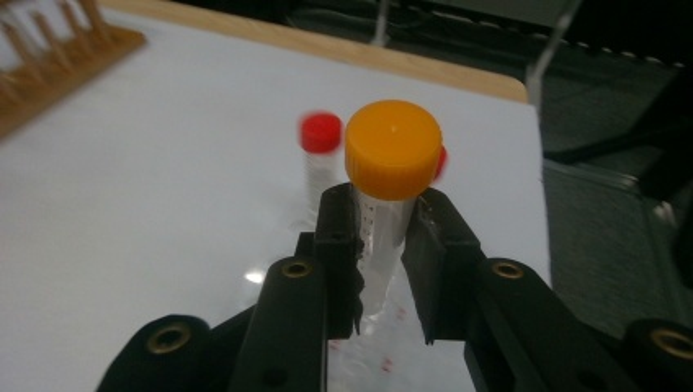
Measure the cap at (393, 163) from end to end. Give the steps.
Real size ≈ 1.8 cm
Endpoints: (393, 100), (393, 200)
Size in pixels = 200 - 100 = 100 px
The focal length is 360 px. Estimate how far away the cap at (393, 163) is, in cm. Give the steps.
Distance = focal length · real size / size in pixels = 360 · 1.8 / 100 = 6.5 cm
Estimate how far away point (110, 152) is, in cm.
31.6
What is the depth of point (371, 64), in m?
0.483
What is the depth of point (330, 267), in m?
0.075
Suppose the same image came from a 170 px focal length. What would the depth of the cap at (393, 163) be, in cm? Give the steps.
Distance = focal length · real size / size in pixels = 170 · 1.8 / 100 = 3.1 cm
